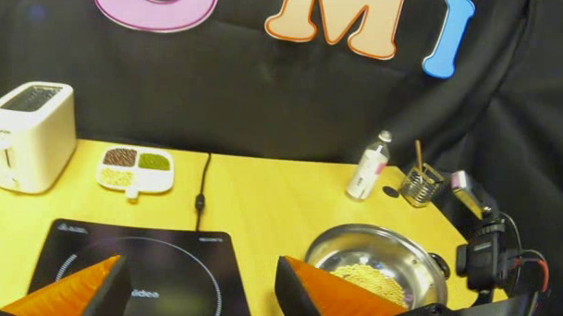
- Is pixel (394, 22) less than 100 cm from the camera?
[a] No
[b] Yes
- b
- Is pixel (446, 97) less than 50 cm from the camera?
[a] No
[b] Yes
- a
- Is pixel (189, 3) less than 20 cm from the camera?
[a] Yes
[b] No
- b
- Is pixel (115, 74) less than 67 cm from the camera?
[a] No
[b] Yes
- b
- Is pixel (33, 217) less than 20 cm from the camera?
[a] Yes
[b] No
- b
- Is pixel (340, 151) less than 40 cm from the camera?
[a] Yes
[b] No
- b
